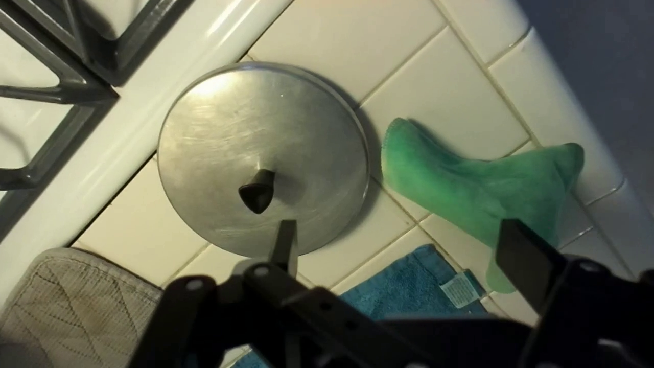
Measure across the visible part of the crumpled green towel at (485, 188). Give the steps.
True size: about 11.6 cm
Edge pixels: (383, 174), (563, 200)
Size in pixels = sqrt((563 - 383)^2 + (200 - 174)^2) = 182 px
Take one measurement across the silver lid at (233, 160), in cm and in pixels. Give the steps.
True size: about 15.2 cm
Edge pixels: (158, 165), (366, 152)
Size in pixels = sqrt((366 - 158)^2 + (165 - 152)^2) = 208 px
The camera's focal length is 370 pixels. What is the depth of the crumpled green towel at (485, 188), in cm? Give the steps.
Distance = focal length * true size / size in pixels = 370 * 11.6 / 182 = 23.6 cm
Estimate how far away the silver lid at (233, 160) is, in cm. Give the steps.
Distance = focal length * true size / size in pixels = 370 * 15.2 / 208 = 27.0 cm
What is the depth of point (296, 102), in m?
0.257
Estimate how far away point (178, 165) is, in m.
0.276
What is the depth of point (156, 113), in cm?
28.6
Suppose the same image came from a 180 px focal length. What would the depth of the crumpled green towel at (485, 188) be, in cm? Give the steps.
Distance = focal length * true size / size in pixels = 180 * 11.6 / 182 = 11.5 cm
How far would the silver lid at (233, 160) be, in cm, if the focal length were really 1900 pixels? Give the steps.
Distance = focal length * true size / size in pixels = 1900 * 15.2 / 208 = 138.8 cm
